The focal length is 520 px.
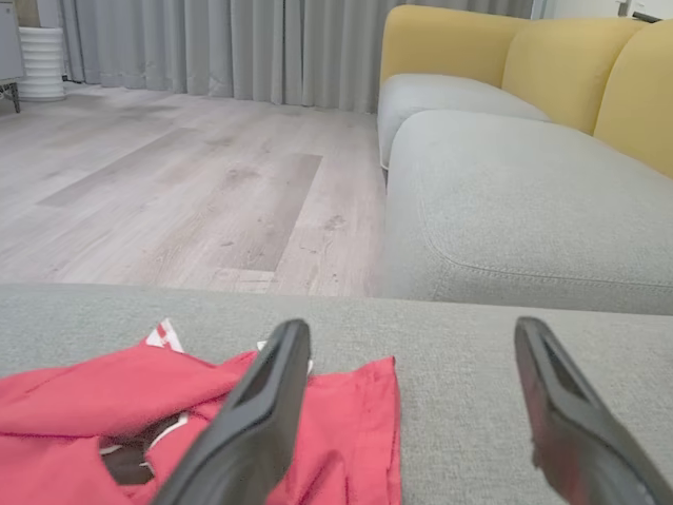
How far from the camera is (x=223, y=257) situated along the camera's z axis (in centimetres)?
130.5

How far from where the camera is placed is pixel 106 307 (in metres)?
0.356

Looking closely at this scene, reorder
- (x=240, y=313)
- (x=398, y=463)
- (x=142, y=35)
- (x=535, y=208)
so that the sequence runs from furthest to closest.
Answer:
(x=142, y=35) → (x=535, y=208) → (x=240, y=313) → (x=398, y=463)

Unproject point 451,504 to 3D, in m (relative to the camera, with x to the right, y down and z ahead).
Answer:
(0.047, 0.104, 0.200)

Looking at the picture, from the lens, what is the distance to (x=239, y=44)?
11.303 feet

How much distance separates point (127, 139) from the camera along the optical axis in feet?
7.674

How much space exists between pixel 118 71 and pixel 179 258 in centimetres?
272.8

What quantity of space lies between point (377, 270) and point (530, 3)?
2783 mm

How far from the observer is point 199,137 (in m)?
2.452

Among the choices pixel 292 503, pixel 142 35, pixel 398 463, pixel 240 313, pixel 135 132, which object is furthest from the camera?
pixel 142 35

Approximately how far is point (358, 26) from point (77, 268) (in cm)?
269.2

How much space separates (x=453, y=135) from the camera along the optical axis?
1.110m

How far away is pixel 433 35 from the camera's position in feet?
8.526

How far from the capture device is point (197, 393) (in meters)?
0.198

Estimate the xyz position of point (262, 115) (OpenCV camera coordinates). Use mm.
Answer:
(-403, -767, 3063)

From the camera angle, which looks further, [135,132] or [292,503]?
[135,132]

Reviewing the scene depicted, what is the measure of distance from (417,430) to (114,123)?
2.648 metres

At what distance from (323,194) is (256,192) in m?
0.225

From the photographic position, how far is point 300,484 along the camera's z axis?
181 mm

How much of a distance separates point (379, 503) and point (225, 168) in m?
1.943

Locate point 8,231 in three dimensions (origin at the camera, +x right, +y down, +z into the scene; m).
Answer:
(-0.806, -0.048, 1.388)

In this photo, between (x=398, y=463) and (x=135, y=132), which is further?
(x=135, y=132)
